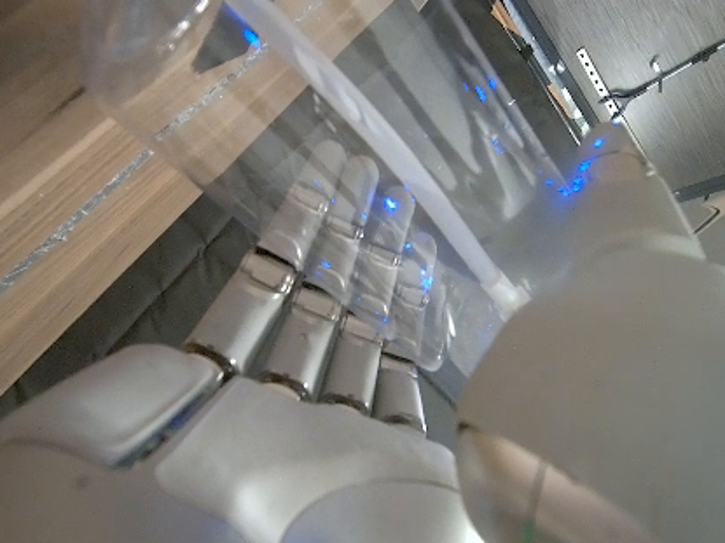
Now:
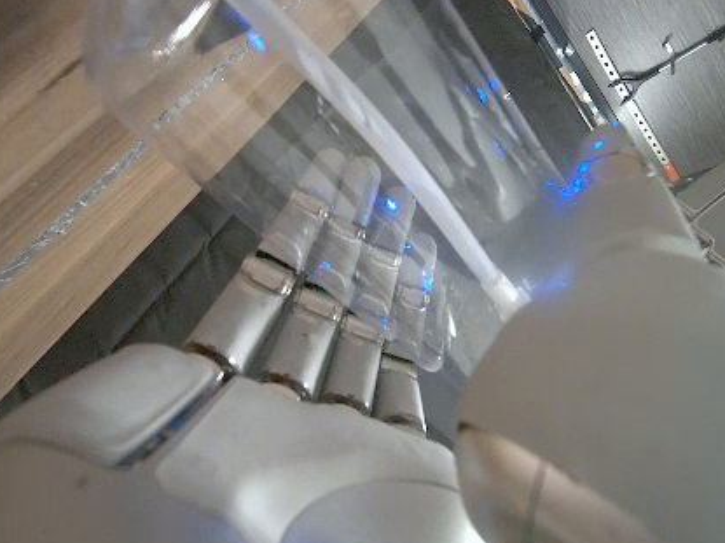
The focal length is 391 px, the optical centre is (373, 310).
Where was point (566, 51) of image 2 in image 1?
[558, 68]
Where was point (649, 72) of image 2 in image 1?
[637, 89]
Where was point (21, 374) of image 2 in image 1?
[18, 374]
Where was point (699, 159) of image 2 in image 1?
[686, 175]
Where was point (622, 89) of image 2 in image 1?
[612, 106]
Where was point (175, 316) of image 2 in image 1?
[169, 320]
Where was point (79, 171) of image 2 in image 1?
[82, 183]
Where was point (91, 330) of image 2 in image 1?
[87, 333]
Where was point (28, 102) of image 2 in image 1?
[41, 122]
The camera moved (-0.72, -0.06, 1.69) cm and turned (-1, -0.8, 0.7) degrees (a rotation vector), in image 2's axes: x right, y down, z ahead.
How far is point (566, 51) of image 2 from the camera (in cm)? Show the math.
Same point in image 1: (558, 68)
Lens distortion: small, but non-square pixels can throw off triangulation
Depth by eye: about 200.2 cm
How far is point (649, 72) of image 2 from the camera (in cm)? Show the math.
Same point in image 1: (637, 89)
Lens distortion: small, but non-square pixels can throw off triangulation
Depth by eye: about 191.5 cm
